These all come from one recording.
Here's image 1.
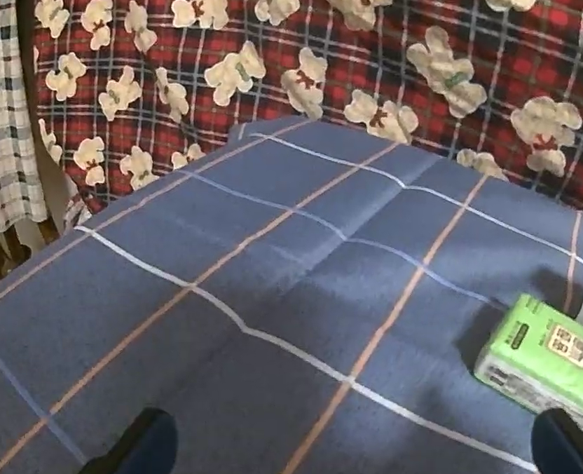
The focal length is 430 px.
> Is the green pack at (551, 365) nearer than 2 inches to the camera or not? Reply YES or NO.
NO.
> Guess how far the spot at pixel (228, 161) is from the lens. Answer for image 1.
13.0 inches.
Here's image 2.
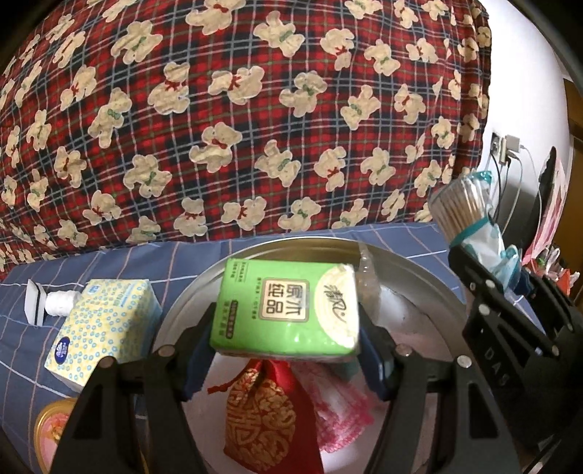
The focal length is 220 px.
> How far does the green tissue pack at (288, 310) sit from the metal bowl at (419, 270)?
7.3 inches.
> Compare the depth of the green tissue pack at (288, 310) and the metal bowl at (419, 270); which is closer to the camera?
The green tissue pack.
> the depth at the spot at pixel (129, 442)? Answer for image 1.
3.3 inches.
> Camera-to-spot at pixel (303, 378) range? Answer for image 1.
6.7 inches.
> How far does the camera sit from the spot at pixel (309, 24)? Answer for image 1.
15.3 inches.
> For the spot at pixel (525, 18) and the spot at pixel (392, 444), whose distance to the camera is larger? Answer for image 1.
The spot at pixel (525, 18).
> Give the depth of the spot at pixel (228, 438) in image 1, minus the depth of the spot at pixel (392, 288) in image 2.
-4.1 inches.
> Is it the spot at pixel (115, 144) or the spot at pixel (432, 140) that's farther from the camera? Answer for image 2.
The spot at pixel (432, 140).
